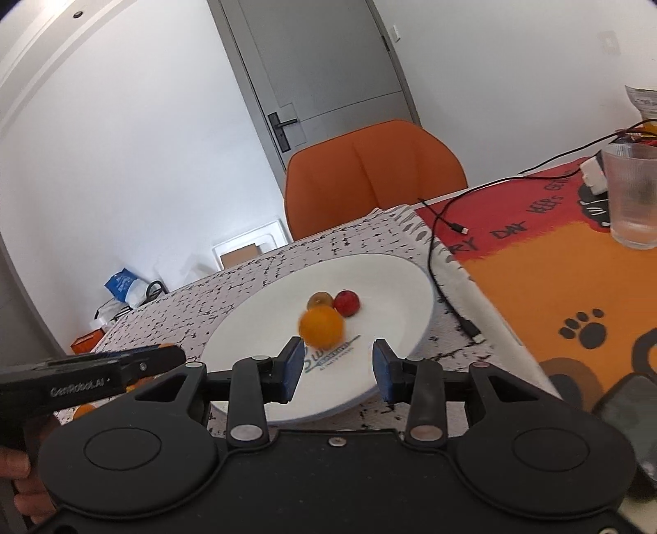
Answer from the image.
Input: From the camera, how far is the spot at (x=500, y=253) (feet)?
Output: 1 foot
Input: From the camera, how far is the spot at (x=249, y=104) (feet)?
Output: 5 feet
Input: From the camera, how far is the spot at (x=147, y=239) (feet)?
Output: 6 feet
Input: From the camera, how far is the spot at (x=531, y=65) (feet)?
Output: 2 feet
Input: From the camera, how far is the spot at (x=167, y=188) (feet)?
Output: 5 feet
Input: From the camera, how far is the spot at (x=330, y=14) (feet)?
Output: 4 feet
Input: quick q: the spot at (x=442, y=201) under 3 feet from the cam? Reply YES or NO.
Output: YES
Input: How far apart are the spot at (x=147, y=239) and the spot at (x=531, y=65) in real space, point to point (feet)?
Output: 7 feet
